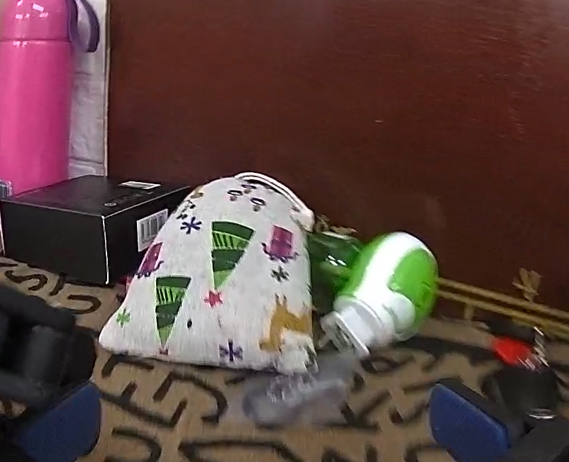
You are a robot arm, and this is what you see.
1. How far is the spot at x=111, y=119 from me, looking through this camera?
39.0 centimetres
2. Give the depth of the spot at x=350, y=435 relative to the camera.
22.5 centimetres
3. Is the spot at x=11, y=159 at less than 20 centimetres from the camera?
no
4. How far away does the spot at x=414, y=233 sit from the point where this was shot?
32.9 centimetres
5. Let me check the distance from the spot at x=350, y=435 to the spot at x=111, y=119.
29.3 centimetres
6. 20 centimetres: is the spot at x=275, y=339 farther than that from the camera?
yes
